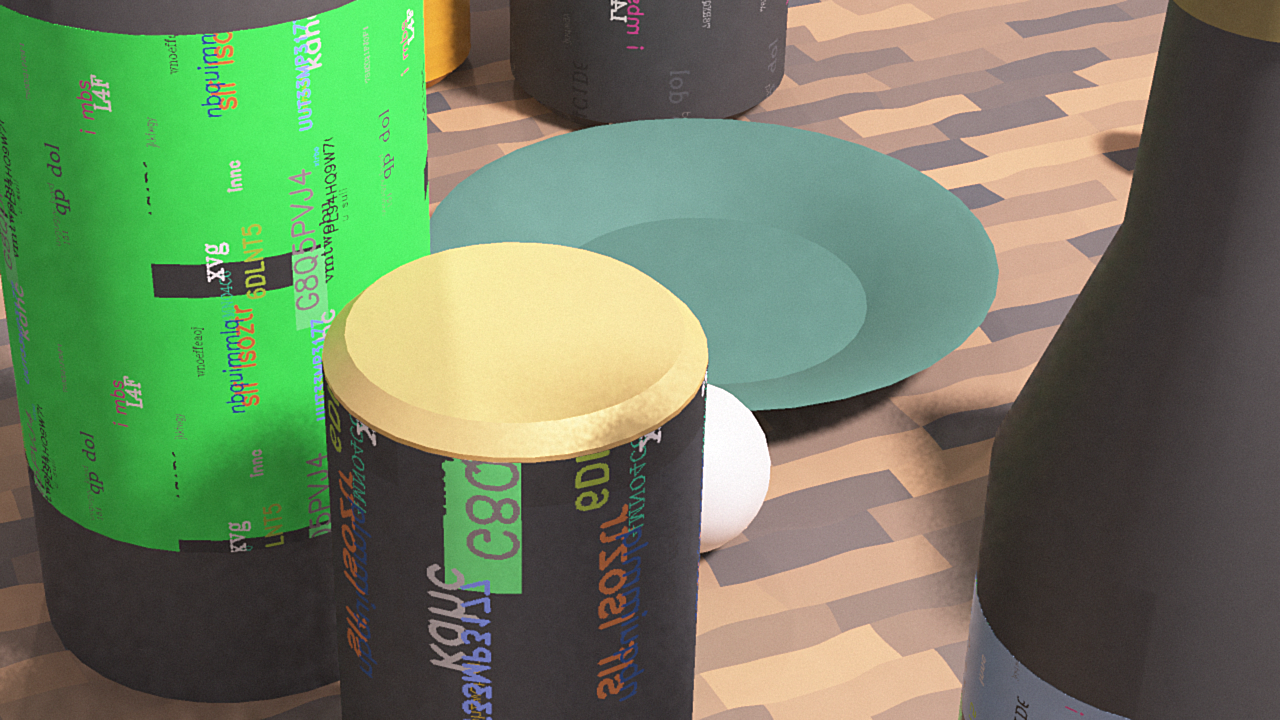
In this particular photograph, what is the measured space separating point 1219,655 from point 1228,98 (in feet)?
0.26

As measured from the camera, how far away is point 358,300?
42.2cm

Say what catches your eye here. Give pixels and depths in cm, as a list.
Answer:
- plate [754, 245]: 67.7 cm

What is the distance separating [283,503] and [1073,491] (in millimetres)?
204

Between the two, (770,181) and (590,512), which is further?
(770,181)

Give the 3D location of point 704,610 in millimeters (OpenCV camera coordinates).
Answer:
(14, 56, 547)

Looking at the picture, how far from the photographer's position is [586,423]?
394mm

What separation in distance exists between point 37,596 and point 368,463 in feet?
0.57

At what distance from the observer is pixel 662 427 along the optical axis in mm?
401

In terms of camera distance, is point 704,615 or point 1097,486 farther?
point 704,615

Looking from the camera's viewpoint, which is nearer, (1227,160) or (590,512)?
(1227,160)

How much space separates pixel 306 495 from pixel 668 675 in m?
0.10

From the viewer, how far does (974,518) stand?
57.9 centimetres

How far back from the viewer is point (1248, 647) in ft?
1.10

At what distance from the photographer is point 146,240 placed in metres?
0.46

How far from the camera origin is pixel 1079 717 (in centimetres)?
35.0

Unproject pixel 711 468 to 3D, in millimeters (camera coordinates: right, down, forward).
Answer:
(16, 24, 540)

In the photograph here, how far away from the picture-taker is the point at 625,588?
1.354ft
